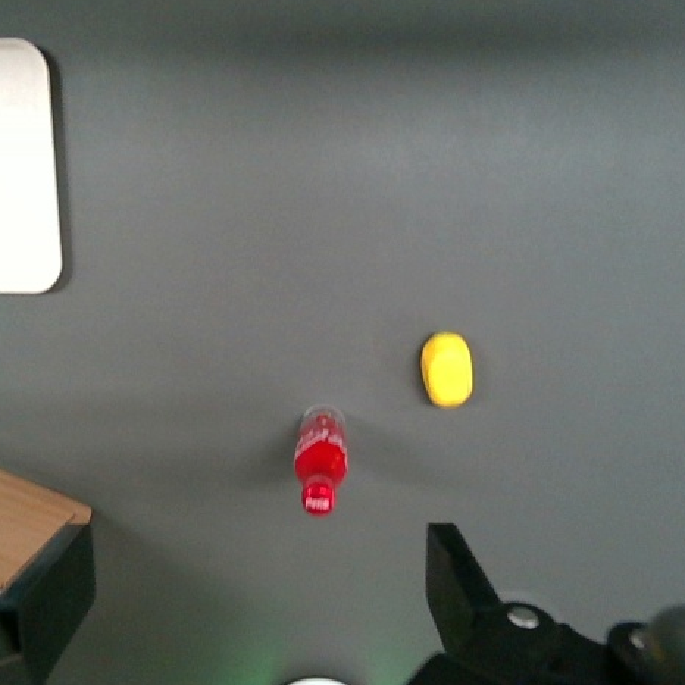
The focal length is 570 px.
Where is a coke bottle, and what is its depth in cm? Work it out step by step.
Location: (319, 450)
Opposite edges: (294, 460), (347, 460)
Size in the image = 347 - 294 = 53 px
Real size: about 5.0 cm
Distance = focal length * real size / size in the image = 570 * 5.0 / 53 = 53.8 cm
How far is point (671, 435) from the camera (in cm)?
63.4
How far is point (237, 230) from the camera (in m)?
0.620
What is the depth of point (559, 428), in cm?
64.0
